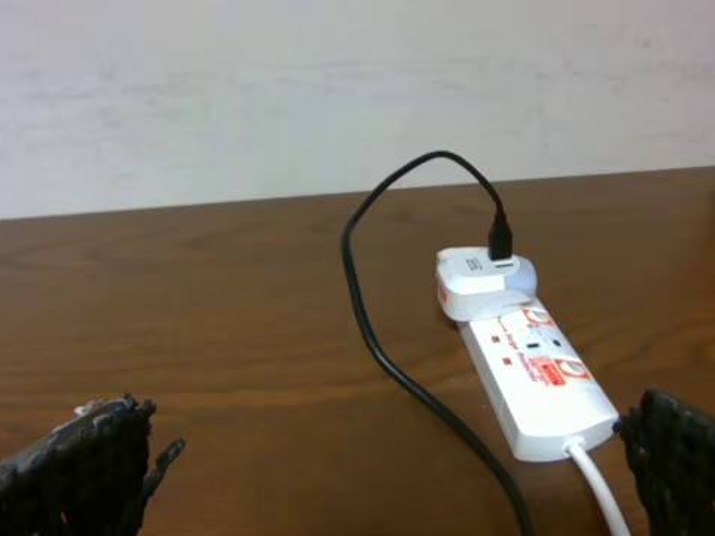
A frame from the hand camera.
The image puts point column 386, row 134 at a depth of 592 mm.
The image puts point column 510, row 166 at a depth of 625 mm.
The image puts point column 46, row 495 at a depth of 70 mm.
